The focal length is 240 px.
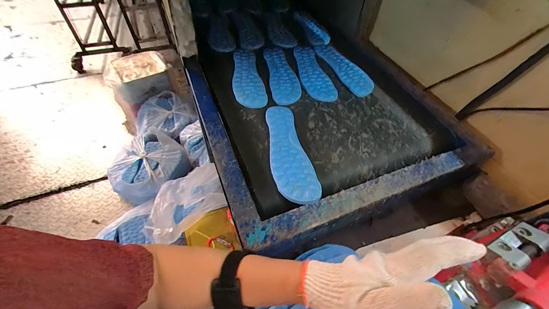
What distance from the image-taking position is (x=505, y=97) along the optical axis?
0.53 metres

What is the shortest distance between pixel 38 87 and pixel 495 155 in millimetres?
2336

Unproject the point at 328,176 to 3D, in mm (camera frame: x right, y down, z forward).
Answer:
(112, 46, 506)

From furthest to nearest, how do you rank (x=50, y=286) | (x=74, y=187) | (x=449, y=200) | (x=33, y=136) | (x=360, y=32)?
1. (x=33, y=136)
2. (x=74, y=187)
3. (x=360, y=32)
4. (x=449, y=200)
5. (x=50, y=286)

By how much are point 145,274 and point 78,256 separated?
0.07 m

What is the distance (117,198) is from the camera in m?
1.18

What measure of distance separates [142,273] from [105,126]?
1.50 metres

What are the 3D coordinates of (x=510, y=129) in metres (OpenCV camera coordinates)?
(0.527, -0.055, 0.543)

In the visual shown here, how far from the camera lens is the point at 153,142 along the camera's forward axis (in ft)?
3.68

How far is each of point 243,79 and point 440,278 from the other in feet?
1.93

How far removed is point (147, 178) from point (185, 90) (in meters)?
0.97

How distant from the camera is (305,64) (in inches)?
29.04

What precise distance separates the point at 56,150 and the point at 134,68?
62.4 cm

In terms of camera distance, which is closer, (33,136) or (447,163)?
(447,163)

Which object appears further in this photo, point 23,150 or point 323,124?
point 23,150

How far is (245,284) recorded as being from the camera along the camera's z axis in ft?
0.90

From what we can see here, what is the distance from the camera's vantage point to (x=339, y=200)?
1.494 ft

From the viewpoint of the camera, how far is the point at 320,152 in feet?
1.75

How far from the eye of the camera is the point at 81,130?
1.42 m

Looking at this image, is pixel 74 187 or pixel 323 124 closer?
pixel 323 124

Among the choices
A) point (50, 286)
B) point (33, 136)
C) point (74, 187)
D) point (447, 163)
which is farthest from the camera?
point (33, 136)

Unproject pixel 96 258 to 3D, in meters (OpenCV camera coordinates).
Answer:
(-0.170, 0.099, 0.231)

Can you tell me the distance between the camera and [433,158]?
0.53 meters
